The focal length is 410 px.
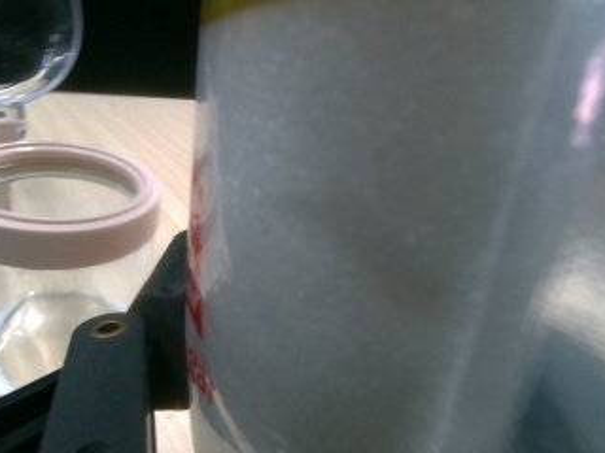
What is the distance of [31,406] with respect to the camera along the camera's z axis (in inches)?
2.41

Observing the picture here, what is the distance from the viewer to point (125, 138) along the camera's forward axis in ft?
1.446

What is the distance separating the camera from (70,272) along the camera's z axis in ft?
0.483

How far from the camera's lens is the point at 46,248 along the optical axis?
5.24 inches

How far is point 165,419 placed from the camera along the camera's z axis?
0.600ft

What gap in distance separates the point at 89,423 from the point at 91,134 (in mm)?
439

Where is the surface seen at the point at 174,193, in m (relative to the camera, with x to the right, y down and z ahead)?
(-0.117, -0.030, 0.367)

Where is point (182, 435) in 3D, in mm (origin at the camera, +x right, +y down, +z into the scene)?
(-54, 94, 179)

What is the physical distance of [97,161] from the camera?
17.9 centimetres

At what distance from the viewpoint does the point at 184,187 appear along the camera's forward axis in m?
0.382

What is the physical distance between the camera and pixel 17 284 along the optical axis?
140 millimetres

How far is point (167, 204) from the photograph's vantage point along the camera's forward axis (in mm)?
349

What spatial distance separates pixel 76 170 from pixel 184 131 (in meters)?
0.345

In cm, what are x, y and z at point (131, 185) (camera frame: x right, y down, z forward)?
(-7.3, -1.7, 16.9)
